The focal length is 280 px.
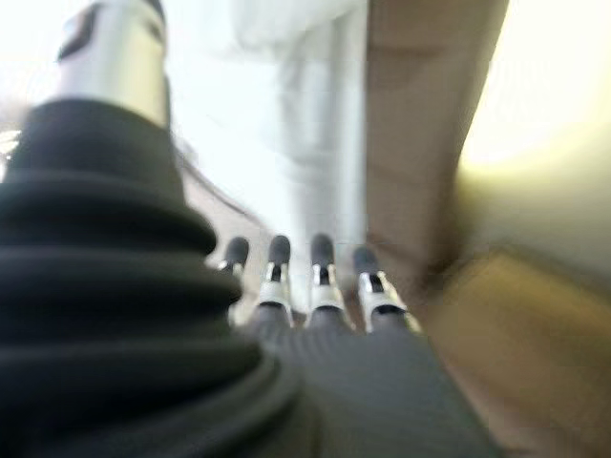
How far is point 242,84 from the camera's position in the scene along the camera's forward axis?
0.47 m

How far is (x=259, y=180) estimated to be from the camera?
0.60m

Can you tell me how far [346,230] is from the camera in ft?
2.08

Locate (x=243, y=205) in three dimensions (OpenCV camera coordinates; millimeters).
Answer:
(-93, -69, 735)

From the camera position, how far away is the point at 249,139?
0.54 metres

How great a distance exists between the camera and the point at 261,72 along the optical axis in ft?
1.41

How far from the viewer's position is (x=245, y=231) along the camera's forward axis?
769 mm

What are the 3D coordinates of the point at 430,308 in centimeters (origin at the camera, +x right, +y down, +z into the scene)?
(27.7, 14.0, 52.6)

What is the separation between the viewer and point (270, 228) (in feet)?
2.25

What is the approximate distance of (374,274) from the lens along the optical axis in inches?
6.11

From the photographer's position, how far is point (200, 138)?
697 millimetres

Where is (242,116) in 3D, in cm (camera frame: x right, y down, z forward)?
(-6.8, -21.0, 51.8)
